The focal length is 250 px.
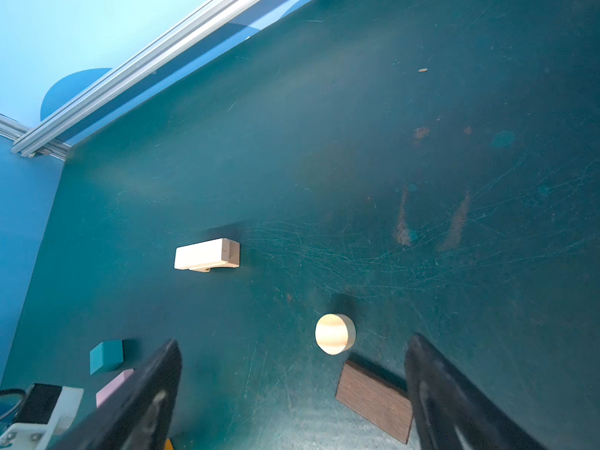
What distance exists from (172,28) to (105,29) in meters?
0.148

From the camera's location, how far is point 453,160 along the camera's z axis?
10.03 inches

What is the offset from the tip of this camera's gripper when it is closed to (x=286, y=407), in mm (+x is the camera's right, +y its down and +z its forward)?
(-8, 126, 167)

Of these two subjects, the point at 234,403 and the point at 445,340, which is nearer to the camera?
the point at 445,340

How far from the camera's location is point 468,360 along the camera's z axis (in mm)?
217

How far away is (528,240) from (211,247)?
0.302m

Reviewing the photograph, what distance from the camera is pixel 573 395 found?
0.190 meters

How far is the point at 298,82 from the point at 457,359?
360 millimetres

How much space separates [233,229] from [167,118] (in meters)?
0.314

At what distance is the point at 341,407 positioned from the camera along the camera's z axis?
0.245 meters

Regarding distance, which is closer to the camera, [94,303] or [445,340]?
[445,340]

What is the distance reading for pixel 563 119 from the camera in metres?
0.227

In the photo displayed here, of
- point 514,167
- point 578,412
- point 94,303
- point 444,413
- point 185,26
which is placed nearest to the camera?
point 444,413

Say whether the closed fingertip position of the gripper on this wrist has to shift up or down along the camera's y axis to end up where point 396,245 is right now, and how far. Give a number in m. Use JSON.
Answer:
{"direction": "up", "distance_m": 0.026}

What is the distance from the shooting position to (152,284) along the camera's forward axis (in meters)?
0.387

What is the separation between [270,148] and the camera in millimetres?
356

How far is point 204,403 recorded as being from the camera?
0.302 metres

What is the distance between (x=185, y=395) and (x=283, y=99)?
394 millimetres

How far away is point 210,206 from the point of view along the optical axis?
37.7cm

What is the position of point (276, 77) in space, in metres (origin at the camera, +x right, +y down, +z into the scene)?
(-0.039, -0.223, 0.389)

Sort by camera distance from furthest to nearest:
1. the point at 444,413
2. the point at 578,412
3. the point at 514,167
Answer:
the point at 514,167
the point at 578,412
the point at 444,413

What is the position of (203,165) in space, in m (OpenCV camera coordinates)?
(-0.162, -0.095, 0.408)

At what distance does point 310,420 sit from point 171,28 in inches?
21.74

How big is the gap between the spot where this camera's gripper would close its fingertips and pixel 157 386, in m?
0.042

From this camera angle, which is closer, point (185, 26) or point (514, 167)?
point (514, 167)

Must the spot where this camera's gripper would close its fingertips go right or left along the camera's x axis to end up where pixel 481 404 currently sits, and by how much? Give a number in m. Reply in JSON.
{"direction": "right", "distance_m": 0.052}

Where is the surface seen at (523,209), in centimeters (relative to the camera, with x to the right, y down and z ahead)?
(18.8, -1.3, 22.4)
